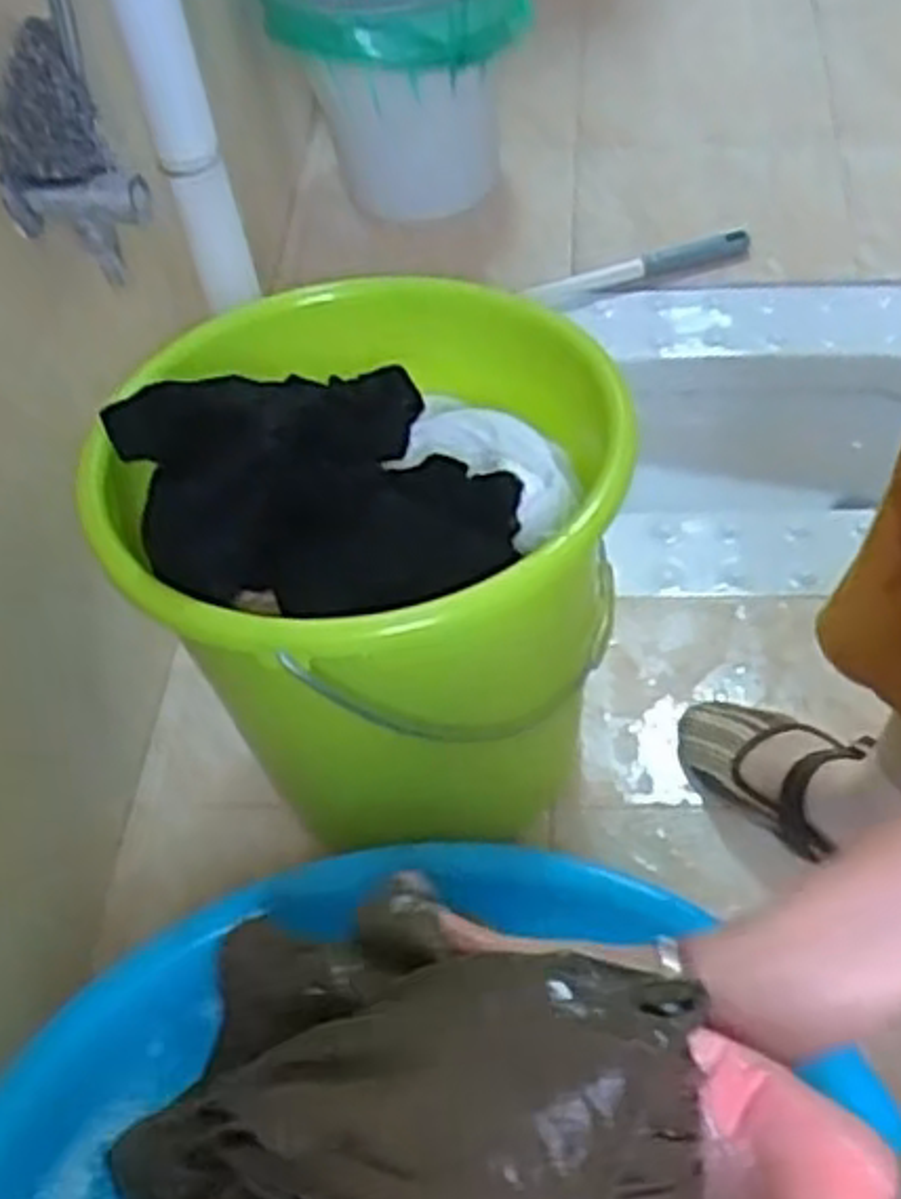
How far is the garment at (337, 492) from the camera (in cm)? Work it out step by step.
Edge pixels: (142, 505), (521, 484)
Real size ≈ 21.6 cm
Size in pixels = √((521 − 142)² + (505 − 484)²) = 380 px
Focal length ≈ 1220 px
Depth = focal length × real size / size in pixels = 1220 × 21.6 / 380 = 69.3 cm
